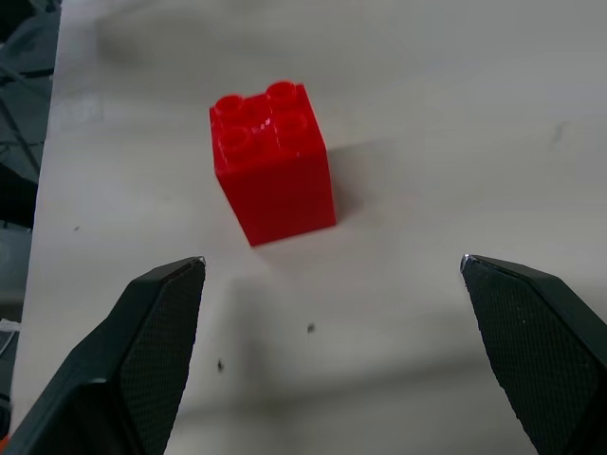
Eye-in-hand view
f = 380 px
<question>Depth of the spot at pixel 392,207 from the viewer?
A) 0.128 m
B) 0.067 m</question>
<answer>A</answer>
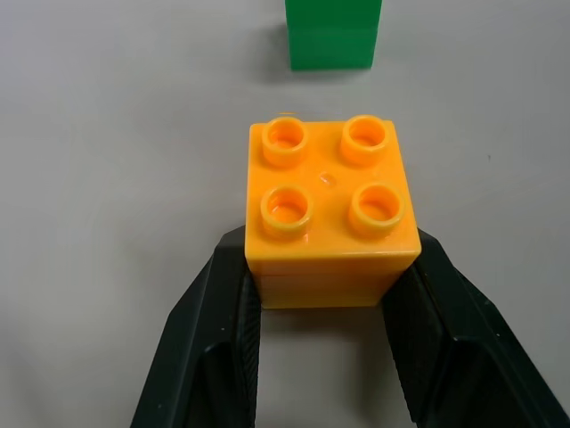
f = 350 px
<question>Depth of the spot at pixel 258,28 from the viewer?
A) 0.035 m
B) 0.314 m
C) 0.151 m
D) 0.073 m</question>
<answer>C</answer>
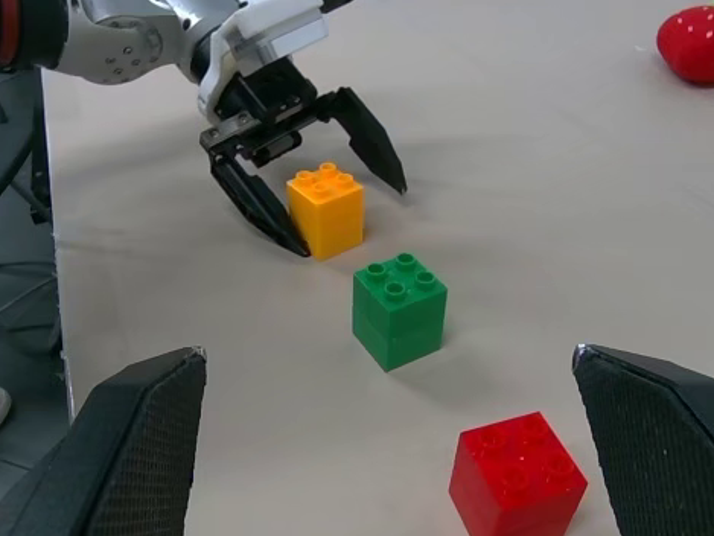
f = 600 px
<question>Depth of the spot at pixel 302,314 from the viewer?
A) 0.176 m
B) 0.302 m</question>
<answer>B</answer>
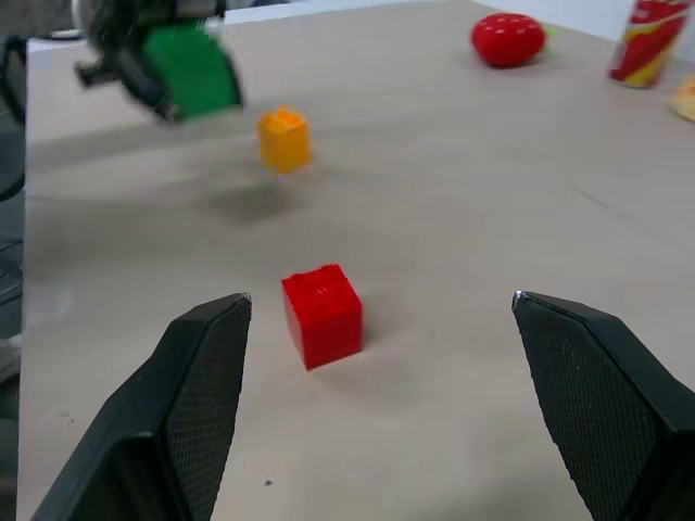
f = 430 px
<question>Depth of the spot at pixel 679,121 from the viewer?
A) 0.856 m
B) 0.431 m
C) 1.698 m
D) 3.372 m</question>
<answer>B</answer>
